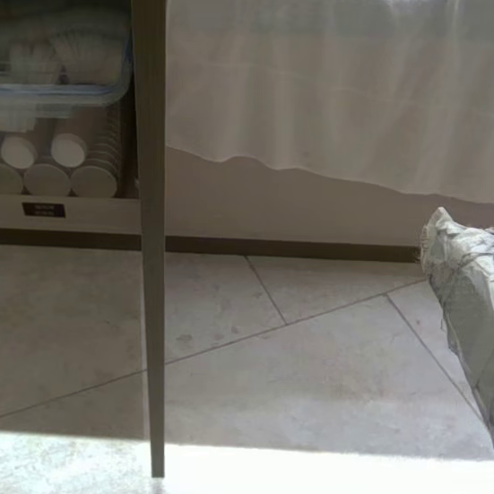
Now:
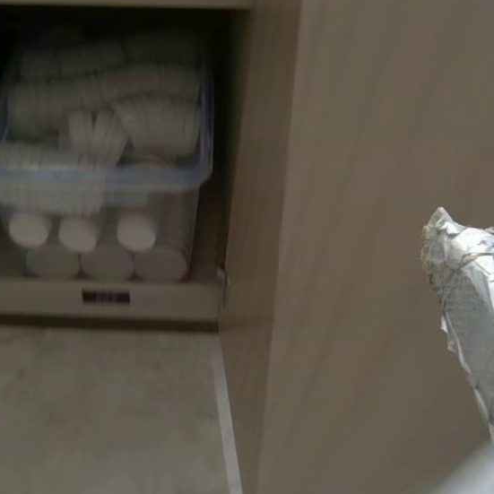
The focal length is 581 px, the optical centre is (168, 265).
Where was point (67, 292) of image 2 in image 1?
[10, 205]
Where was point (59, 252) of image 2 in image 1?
[2, 169]
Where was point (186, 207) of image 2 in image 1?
[109, 128]
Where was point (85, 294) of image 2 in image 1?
[25, 206]
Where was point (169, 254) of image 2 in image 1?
[99, 171]
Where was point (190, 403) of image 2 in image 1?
[117, 304]
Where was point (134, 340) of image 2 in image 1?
[73, 254]
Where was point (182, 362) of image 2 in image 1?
[113, 272]
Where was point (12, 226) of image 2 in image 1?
out of view
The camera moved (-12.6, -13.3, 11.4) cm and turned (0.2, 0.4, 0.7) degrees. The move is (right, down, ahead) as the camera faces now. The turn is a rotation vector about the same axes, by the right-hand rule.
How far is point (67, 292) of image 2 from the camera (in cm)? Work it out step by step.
In image 1: (10, 205)
Lens distortion: small
With the camera's turn undone = (10, 205) rotated by (-0.2, -0.4, -0.7) degrees = (5, 209)
Shift in y = 209 - 292 = -83 px
Pixels from centre = 209 - 265 = -56 px
Depth = (focal length · move down - pixels from centre · move ahead) / shift = (581 · (-13.3) - (-56) · 11.4) / (-83) = (-7727.3 - (-638.4)) / (-83) = -7088.9 / (-83) = 85.4 cm
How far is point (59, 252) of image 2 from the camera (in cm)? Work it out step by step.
In image 1: (2, 169)
Lens distortion: small
With the camera's turn undone = (2, 169) rotated by (-0.2, -0.4, -0.7) degrees = (-3, 173)
Shift in y = 173 - 252 = -79 px
Pixels from centre = 173 - 265 = -92 px
Depth = (focal length · move down - pixels from centre · move ahead) / shift = (581 · (-13.3) - (-92) · 11.4) / (-79) = (-7727.3 - (-1048.8)) / (-79) = -6678.5 / (-79) = 84.5 cm
